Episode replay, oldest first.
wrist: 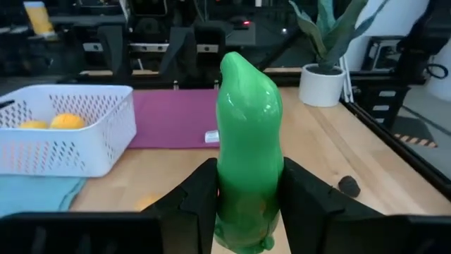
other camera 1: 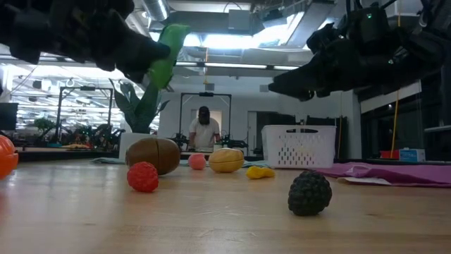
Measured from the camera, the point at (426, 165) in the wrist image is 335 millimeters away.
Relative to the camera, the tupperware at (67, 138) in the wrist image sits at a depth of 270 millimeters.
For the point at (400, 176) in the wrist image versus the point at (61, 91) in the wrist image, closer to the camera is the point at (400, 176) in the wrist image.
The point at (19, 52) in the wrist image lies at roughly 2980 millimeters from the camera.
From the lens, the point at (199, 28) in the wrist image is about 276 millimeters away.
